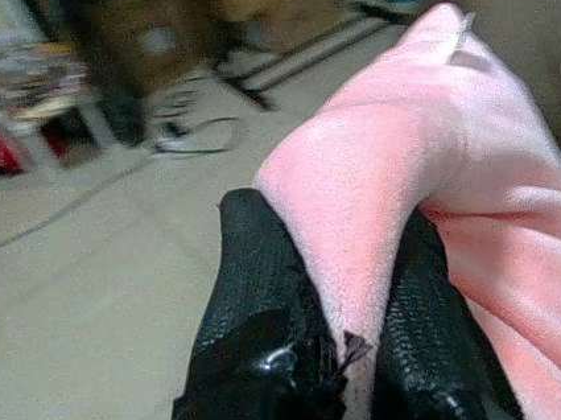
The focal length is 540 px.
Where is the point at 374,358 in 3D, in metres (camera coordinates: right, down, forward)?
(0.010, 0.016, 0.061)

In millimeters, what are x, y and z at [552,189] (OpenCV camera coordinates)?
(62, -5, 122)

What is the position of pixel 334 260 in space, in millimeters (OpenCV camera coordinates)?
(6, 6, 64)

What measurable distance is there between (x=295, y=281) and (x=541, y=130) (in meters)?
0.104

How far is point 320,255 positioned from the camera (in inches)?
2.54

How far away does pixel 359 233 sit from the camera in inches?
2.56

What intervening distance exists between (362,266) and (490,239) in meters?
0.063

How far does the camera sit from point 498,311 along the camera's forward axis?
0.110 metres

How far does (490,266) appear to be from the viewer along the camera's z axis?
11.3 centimetres

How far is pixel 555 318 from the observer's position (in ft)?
0.348

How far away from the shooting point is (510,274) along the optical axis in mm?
112

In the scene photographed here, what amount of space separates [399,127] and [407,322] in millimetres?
29

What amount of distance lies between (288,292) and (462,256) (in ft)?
0.215

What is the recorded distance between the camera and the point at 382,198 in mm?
67

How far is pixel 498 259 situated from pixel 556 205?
0.79 inches

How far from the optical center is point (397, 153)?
0.071 metres

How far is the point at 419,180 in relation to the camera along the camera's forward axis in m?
0.075
